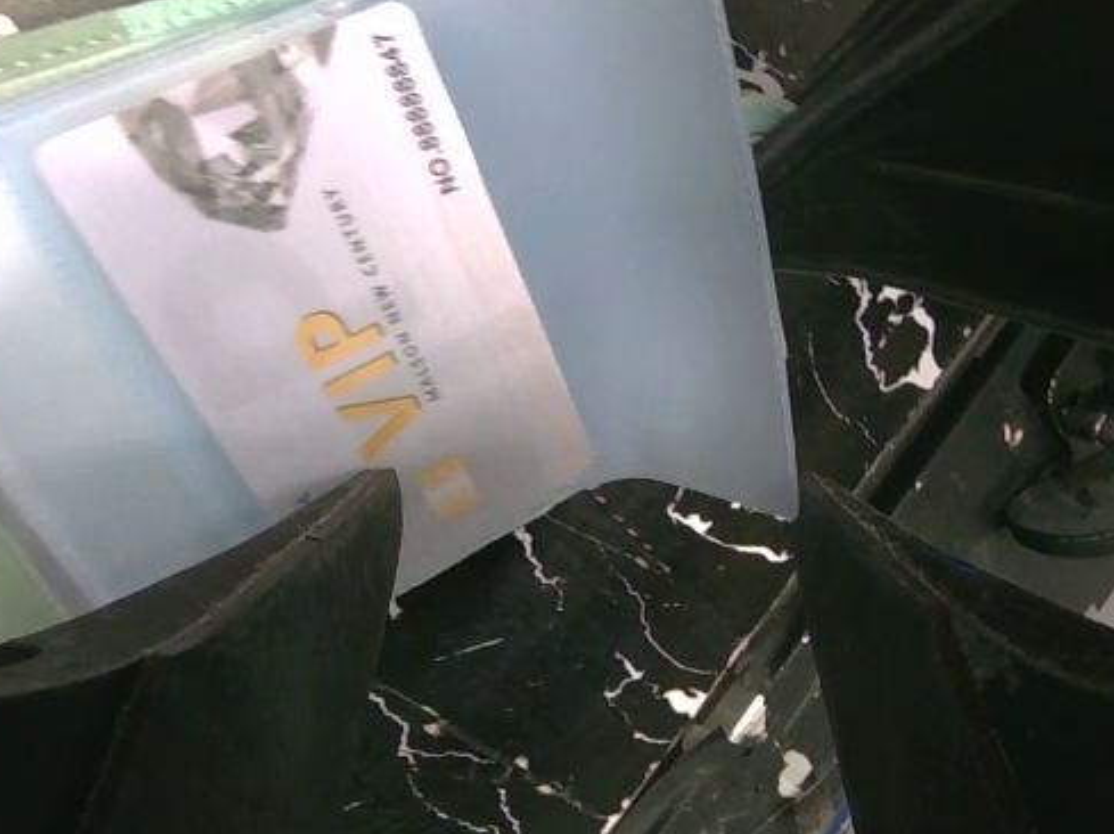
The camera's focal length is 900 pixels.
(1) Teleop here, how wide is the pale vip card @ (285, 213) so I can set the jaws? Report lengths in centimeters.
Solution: I'd estimate 5.6 cm.
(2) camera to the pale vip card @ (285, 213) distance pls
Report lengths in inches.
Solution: Its depth is about 5.2 in.
